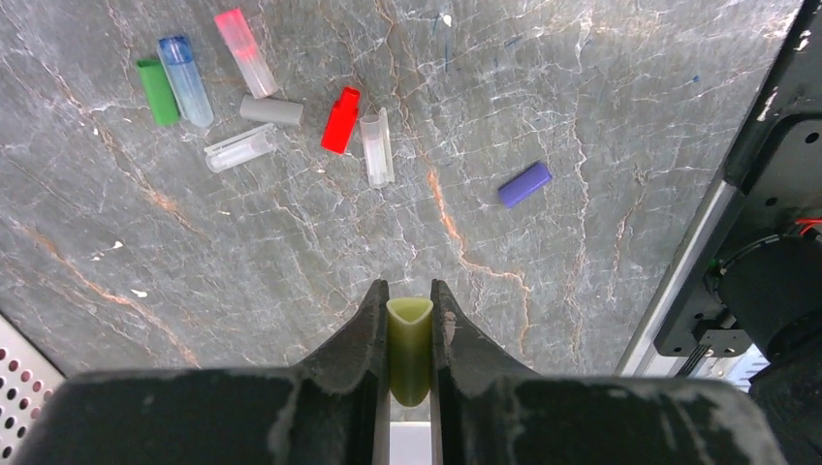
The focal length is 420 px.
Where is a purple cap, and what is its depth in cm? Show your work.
Location: (532, 179)
Edge pixels: (502, 200), (547, 169)
Span in pixels = sqrt((547 - 502)^2 + (200 - 169)^2) = 55 px
True span ≈ 3.0 cm
Depth = focal length * true span / span in pixels = 420 * 3.0 / 55 = 22.9 cm
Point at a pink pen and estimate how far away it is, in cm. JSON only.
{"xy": [232, 24], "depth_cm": 19.1}
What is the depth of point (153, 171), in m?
0.245
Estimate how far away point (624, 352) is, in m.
0.348
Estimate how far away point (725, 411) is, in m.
0.032
